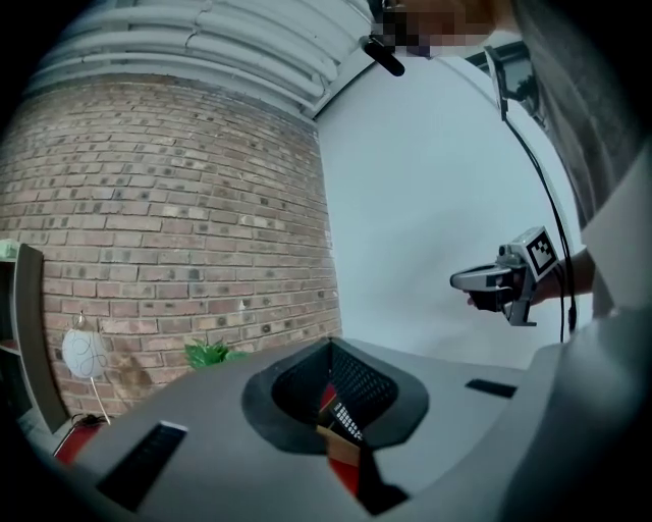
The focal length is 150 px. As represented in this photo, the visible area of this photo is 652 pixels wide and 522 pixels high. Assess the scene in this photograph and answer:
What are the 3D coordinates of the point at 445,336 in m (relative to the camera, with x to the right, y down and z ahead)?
(0.465, 0.293, 0.472)

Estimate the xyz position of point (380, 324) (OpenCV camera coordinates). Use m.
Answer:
(0.268, 0.310, 0.700)

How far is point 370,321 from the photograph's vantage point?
0.74 m

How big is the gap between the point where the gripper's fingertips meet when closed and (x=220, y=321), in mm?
572

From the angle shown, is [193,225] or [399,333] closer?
[193,225]

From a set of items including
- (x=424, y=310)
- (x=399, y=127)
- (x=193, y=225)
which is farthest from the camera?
(x=399, y=127)

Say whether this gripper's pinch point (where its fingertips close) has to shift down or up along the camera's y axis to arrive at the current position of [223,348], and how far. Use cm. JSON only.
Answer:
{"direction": "down", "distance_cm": 21.6}

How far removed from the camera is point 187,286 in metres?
0.43

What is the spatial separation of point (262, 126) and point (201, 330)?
116.0cm

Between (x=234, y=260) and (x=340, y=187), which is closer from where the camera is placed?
(x=234, y=260)

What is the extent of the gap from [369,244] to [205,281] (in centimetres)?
74.2

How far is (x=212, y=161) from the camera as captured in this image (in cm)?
54.2

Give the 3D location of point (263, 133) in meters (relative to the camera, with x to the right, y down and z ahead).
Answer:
(-0.390, -0.804, 0.754)

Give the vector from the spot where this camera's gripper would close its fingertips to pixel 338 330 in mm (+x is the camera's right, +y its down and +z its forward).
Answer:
(67, 351, 740)

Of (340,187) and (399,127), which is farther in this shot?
(340,187)

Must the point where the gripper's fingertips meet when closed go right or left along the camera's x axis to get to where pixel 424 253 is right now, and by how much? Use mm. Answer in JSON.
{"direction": "right", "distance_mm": 396}

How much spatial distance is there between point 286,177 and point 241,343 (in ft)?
2.84

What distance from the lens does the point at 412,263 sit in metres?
0.61

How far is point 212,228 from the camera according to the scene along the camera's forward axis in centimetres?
52.3

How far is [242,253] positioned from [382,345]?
773 millimetres

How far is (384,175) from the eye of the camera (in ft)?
2.30

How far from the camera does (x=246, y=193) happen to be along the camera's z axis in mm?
640

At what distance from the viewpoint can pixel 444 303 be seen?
49.3cm

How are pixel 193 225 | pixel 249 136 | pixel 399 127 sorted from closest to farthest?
pixel 193 225 → pixel 399 127 → pixel 249 136

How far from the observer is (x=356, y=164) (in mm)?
832

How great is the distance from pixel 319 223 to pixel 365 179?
1.208 ft

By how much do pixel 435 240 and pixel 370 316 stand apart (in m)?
0.47
